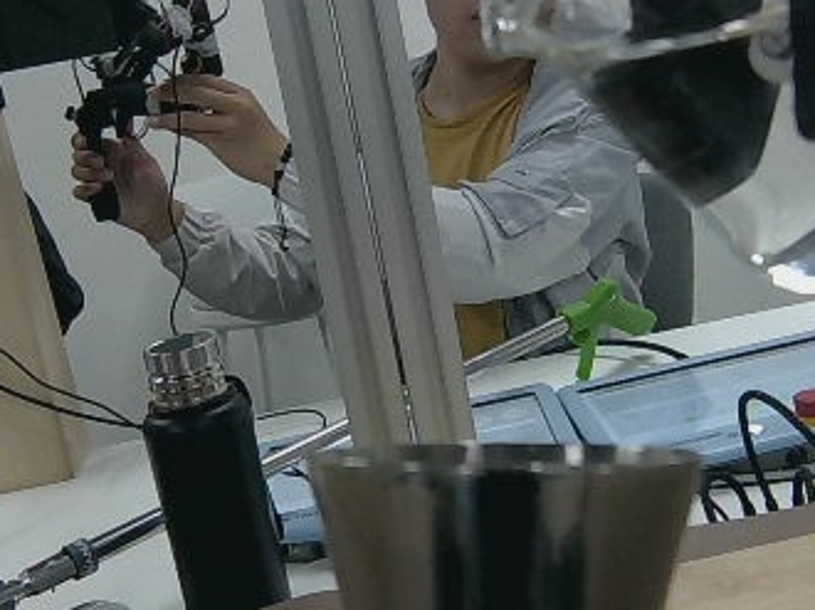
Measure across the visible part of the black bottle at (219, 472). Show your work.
True size ≈ 6.4 cm
Opposite edges: (158, 486), (257, 465)
Size in pixels = √((257 - 158)² + (486 - 465)²) = 101 px
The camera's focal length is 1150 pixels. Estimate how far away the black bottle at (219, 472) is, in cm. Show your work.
Distance from the camera = focal length · true size / size in pixels = 1150 · 6.4 / 101 = 72.9 cm
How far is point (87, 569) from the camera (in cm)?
80.6
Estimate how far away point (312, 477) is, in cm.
13.2
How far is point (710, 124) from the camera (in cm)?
18.8
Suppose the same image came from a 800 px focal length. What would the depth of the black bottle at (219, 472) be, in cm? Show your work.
Distance from the camera = focal length · true size / size in pixels = 800 · 6.4 / 101 = 50.7 cm
